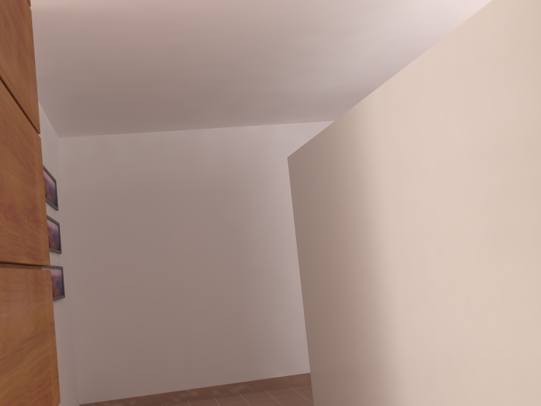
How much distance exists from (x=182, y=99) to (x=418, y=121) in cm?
256

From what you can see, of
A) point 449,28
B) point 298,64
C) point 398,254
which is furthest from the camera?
point 298,64

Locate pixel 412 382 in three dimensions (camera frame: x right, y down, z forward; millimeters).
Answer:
(693, 877, 3172)

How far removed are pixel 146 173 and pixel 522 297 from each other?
4347 millimetres

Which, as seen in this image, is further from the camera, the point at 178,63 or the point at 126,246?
the point at 126,246

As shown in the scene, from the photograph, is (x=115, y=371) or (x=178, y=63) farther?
(x=115, y=371)

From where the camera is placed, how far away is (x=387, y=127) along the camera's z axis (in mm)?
3221

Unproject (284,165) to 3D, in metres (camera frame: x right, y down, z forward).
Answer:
(0.14, -0.36, 6.30)

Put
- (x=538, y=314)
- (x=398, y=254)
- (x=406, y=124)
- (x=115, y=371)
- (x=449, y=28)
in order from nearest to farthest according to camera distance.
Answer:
(x=538, y=314), (x=406, y=124), (x=398, y=254), (x=449, y=28), (x=115, y=371)

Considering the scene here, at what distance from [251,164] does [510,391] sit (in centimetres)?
418

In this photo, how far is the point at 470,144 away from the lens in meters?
2.47

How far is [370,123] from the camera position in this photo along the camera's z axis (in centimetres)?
343

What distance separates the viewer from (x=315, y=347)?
4.87 meters

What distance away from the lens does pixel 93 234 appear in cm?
587

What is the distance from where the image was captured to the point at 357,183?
12.1ft

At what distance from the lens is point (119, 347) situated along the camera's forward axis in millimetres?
5808

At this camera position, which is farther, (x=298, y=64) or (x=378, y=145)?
(x=298, y=64)

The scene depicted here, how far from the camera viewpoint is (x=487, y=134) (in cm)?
235

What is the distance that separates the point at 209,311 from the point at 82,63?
2847 millimetres

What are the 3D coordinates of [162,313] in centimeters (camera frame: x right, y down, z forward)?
(-99, 101, 592)

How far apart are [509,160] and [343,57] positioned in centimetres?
234

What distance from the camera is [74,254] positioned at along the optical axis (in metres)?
5.81

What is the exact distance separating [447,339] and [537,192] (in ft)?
3.05
